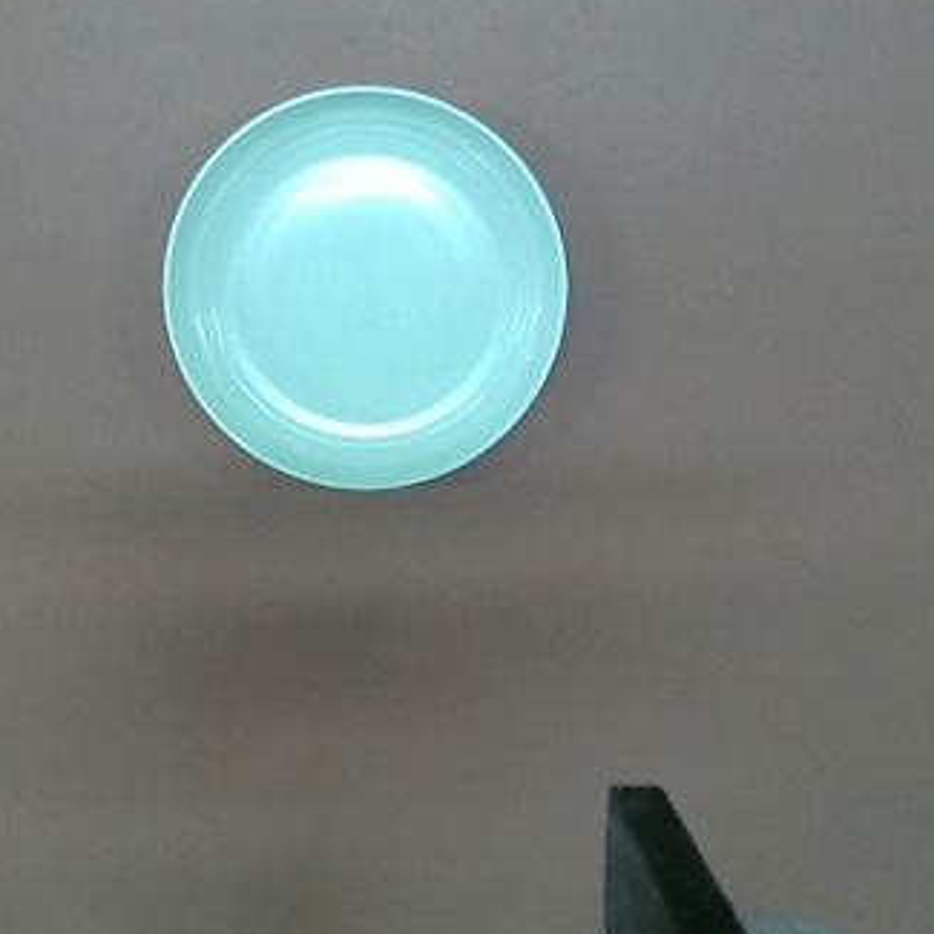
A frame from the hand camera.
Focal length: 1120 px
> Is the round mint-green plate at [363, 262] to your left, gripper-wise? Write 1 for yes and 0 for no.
0
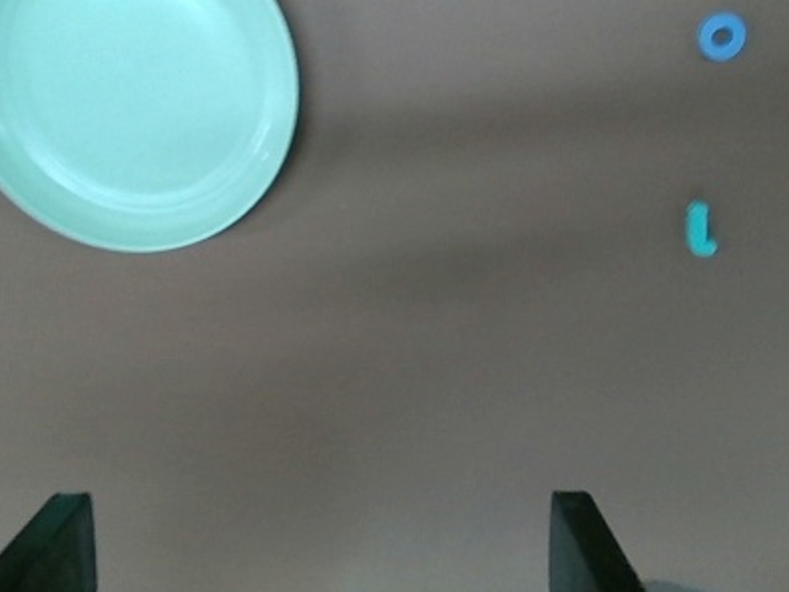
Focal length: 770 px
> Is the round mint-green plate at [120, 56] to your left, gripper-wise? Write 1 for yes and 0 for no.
1
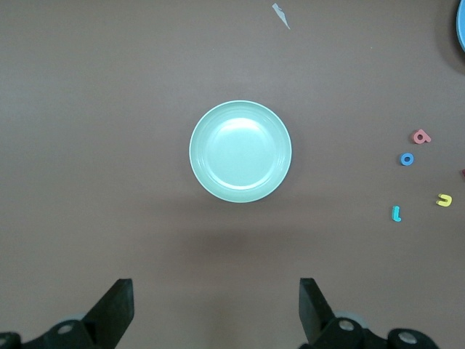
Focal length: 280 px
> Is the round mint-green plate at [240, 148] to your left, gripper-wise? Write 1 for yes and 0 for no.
0
